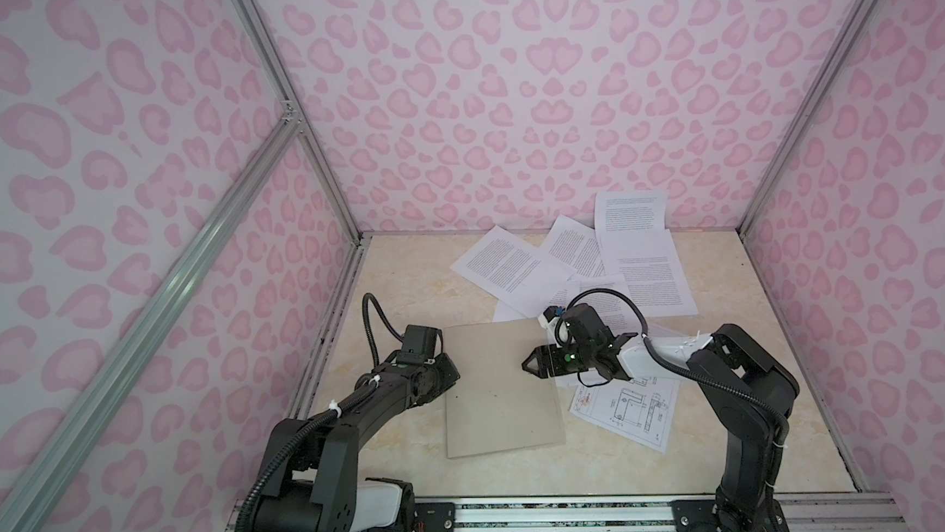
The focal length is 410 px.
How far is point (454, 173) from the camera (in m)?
1.110
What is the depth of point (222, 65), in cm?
74.3
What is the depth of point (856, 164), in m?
0.849
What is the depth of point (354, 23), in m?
0.836
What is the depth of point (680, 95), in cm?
95.2
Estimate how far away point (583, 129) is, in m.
1.021
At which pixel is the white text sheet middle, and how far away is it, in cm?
(566, 232), 123.4 cm
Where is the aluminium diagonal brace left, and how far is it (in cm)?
(110, 355), 54.5 cm
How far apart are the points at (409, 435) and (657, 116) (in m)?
0.925
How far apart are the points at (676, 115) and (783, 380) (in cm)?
69.5
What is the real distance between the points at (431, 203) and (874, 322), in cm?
108.0
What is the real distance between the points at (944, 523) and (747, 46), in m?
0.944
